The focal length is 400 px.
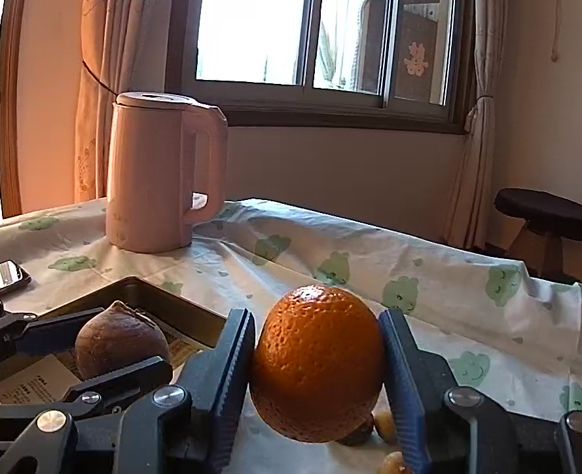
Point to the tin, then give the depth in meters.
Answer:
[151, 297], 0.383 meters

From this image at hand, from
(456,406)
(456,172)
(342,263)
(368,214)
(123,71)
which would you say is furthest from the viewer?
(456,172)

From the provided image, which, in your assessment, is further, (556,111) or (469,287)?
(556,111)

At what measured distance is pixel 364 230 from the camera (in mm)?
528

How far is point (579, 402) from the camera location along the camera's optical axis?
0.942ft

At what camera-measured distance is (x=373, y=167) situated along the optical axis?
1854mm

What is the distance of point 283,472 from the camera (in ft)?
0.786

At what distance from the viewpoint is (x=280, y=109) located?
4.768ft

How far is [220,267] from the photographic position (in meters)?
0.520

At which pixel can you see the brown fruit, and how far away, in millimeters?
(121, 340), 169 millimeters

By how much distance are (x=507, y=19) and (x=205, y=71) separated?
2.041 meters

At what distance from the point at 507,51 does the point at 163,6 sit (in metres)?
2.170

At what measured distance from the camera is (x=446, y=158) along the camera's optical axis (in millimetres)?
2182

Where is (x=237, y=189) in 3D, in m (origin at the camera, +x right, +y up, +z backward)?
(-0.196, 0.175, -1.466)

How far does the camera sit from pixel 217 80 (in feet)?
4.392

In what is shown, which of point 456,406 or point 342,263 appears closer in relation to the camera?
point 456,406

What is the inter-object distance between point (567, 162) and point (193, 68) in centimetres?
214.0

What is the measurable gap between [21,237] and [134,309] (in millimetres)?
252

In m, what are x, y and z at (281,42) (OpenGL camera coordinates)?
(-0.044, 0.774, -1.474)
